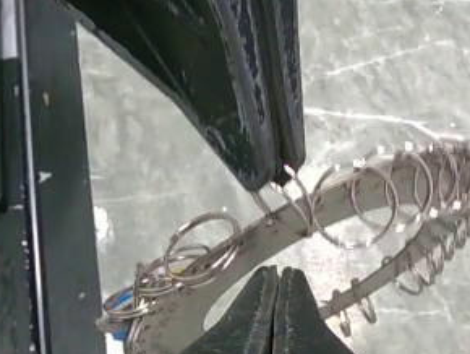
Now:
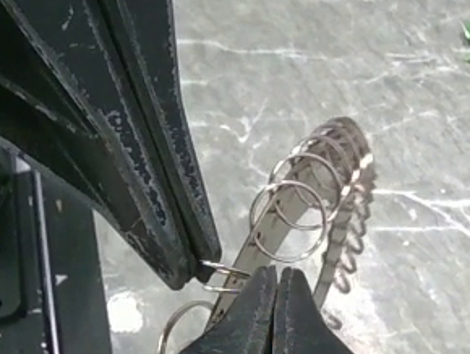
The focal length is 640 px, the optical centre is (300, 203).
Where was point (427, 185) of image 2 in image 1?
[436, 117]
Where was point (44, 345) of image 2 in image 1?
[25, 243]
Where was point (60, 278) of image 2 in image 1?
[44, 175]
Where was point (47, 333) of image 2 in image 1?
[28, 231]
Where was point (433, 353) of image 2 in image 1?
[428, 287]
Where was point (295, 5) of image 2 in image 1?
out of view
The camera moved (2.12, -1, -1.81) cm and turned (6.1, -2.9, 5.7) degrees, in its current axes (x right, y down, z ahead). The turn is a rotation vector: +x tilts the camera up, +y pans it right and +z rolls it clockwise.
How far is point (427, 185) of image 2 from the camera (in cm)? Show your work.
In image 1: (436, 117)
Lens distortion: small
Without the rotation = (436, 117) rotated by (-6.1, 2.9, -5.7) degrees = (463, 170)
Disparity in x = 463 - 427 = 36 px
Pixels from centre = 463 - 300 = 163 px
Depth = (focal length * move right - pixels from centre * move ahead) / disparity = (640 * 2.12 - 163 * (-1.81)) / 36 = (1356.8 - (-295.03)) / 36 = 1651.83 / 36 = 45.9 cm
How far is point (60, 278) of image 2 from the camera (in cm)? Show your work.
In image 1: (44, 175)
Lens distortion: small
Without the rotation = (44, 175) rotated by (-6.1, 2.9, -5.7) degrees = (82, 267)
Disparity in x = 82 - 60 = 22 px
Pixels from centre = 82 - 300 = -218 px
Depth = (focal length * move right - pixels from centre * move ahead) / disparity = (640 * 2.12 - (-218) * (-1.81)) / 22 = (1356.8 - 394.58) / 22 = 962.22 / 22 = 43.7 cm
